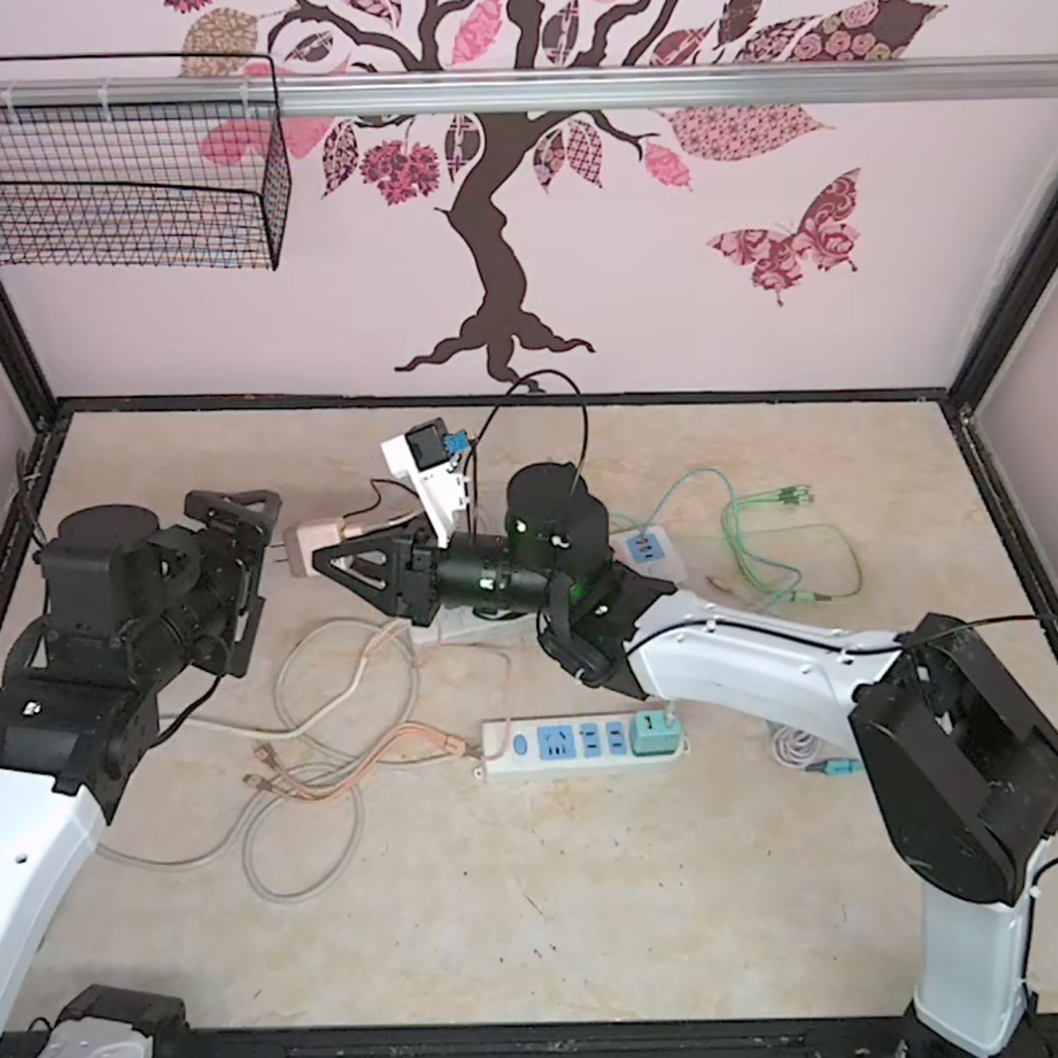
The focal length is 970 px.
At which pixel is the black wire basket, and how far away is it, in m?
(164, 161), 0.968 m
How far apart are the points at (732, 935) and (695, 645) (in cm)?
36.3
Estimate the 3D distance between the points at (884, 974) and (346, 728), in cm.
51.4
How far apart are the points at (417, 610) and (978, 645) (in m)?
0.366
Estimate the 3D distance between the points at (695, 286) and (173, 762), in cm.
79.4
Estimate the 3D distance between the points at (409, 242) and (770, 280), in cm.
44.0
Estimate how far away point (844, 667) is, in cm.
54.3
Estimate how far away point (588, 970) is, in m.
0.815
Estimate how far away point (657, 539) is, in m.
1.067
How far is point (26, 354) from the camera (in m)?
1.186
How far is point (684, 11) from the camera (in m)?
0.914
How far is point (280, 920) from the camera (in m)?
0.843
